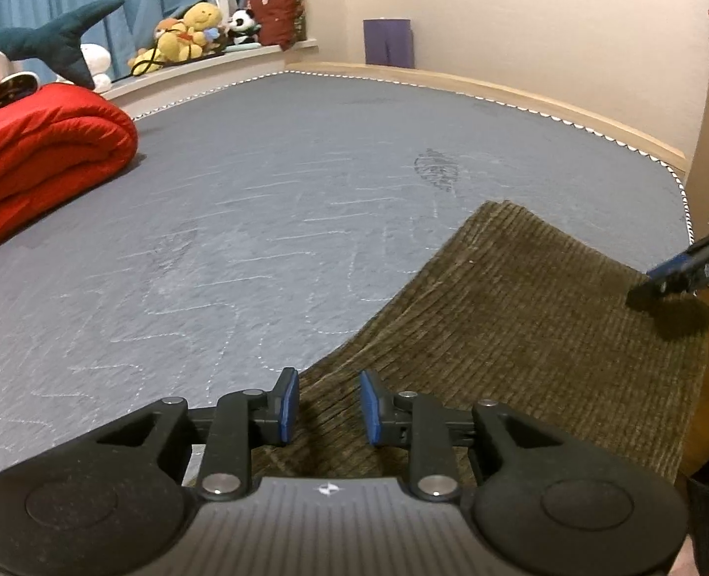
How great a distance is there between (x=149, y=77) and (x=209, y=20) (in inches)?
16.84

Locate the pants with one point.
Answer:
(530,332)

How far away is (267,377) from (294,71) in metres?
1.51

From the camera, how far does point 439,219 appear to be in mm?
435

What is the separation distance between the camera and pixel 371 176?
0.54 m

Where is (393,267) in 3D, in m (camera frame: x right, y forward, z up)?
(0.039, 0.370, 0.021)

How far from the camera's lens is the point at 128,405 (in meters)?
0.25

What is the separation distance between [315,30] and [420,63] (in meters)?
0.51

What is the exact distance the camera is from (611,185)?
0.52 m

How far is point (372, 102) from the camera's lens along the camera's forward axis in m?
0.89

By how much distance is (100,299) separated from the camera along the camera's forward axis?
13.91 inches

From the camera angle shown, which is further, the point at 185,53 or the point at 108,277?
the point at 185,53

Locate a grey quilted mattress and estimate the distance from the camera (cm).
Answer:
(292, 195), 50.4 cm

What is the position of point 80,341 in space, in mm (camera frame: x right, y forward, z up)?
(-285, 303, -56)

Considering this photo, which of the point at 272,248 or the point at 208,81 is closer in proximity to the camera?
the point at 272,248

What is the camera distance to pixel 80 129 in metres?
0.52

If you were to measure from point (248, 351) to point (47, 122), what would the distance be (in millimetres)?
632

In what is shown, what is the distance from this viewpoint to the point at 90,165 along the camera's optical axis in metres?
0.60

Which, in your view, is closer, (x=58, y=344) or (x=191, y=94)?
(x=58, y=344)
